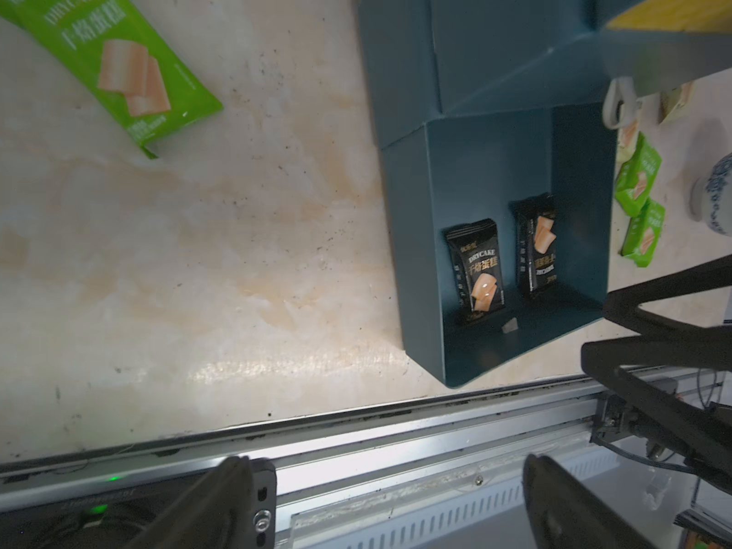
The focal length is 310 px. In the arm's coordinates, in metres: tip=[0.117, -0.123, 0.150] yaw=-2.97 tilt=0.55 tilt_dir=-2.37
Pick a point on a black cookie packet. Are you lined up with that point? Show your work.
Black cookie packet: at (473, 241)
Going straight down, the gripper lands at: (287, 331)
Gap right in the picture ≈ 0.153 m
Gap up in the picture ≈ 0.058 m
Picture right, in the arm's axes = (cos(yaw), sin(yaw)) = (cos(-2.97), sin(-2.97)) = (-0.985, -0.171)
Picture up, in the arm's axes = (-sin(yaw), cos(yaw)) = (0.171, -0.985)
Move = gap right × picture right + gap up × picture up = 0.153 × (-0.985, -0.171) + 0.058 × (0.171, -0.985) = (-0.141, -0.083) m
New position = tip + move = (0.117, -0.123) + (-0.141, -0.083) = (-0.024, -0.206) m
Distance to move = √((-0.141)² + (-0.083)²) = 0.164 m
Lined up (within 0.02 m)? 0.164 ≥ 0.02, so no
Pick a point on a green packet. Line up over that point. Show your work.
Green packet: at (638, 172)
Going straight down, the gripper lands at: (287, 331)
Gap right in the picture ≈ 0.384 m
Gap up in the picture ≈ 0.126 m
Picture right, in the arm's axes = (cos(yaw), sin(yaw)) = (cos(-2.97), sin(-2.97)) = (-0.985, -0.171)
Picture up, in the arm's axes = (-sin(yaw), cos(yaw)) = (0.171, -0.985)
Move = gap right × picture right + gap up × picture up = 0.384 × (-0.985, -0.171) + 0.126 × (0.171, -0.985) = (-0.357, -0.190) m
New position = tip + move = (0.117, -0.123) + (-0.357, -0.190) = (-0.240, -0.313) m
Distance to move = √((-0.357)² + (-0.190)²) = 0.404 m
Lined up before moving (within 0.02 m)? 0.404 ≥ 0.02, so no
